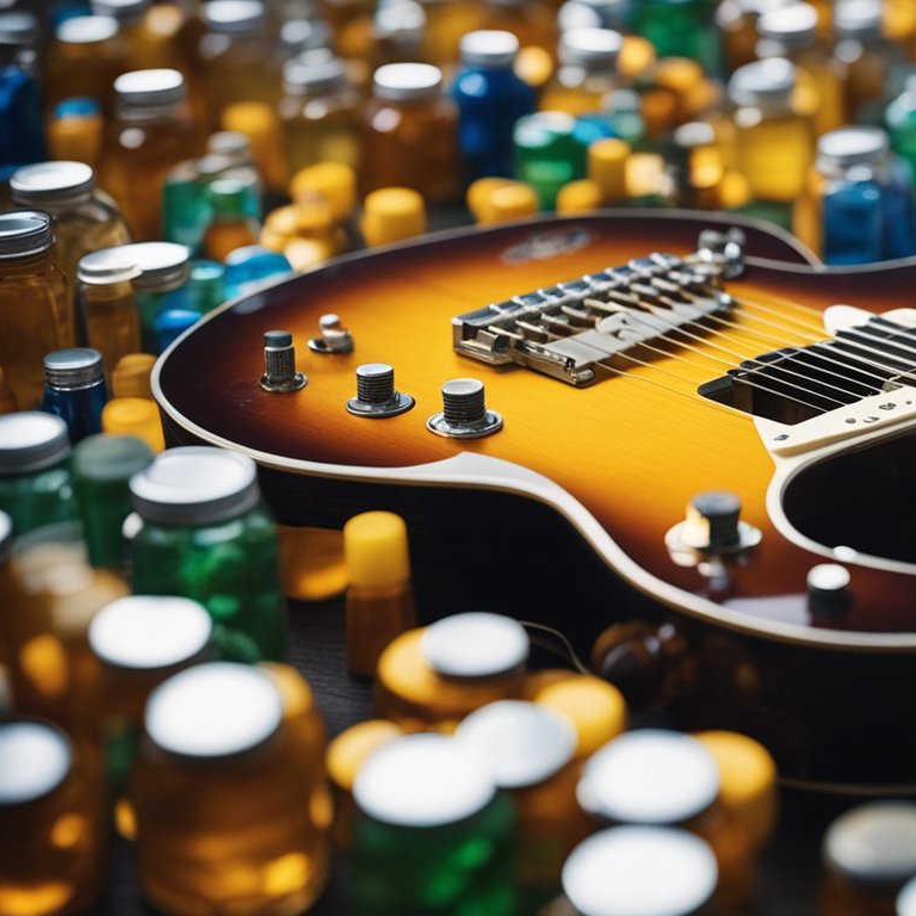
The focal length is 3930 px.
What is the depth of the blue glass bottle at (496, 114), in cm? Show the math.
Opposite edges: (483, 29), (506, 176)
Physical size: about 7.7 cm
Apparent size = sqrt((506 - 483)^2 + (176 - 29)^2) = 149 px
Distance = focal length * physical size / apparent size = 3930 * 7.7 / 149 = 203.1 cm
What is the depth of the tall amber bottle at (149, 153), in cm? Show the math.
Opposite edges: (168, 69), (134, 240)
Physical size: about 8.7 cm
Apparent size = sqrt((168 - 134)^2 + (240 - 69)^2) = 174 px
Distance = focal length * physical size / apparent size = 3930 * 8.7 / 174 = 196.5 cm
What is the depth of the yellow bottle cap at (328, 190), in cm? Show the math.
Opposite edges: (289, 191), (355, 191)
Physical size: about 3.2 cm
Apparent size = 355 - 289 = 66 px
Distance = focal length * physical size / apparent size = 3930 * 3.2 / 66 = 190.5 cm
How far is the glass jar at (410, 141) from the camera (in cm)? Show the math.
Opposite edges: (428, 64), (428, 203)
Physical size: about 7.1 cm
Apparent size = 203 - 64 = 139 px
Distance = focal length * physical size / apparent size = 3930 * 7.1 / 139 = 200.7 cm
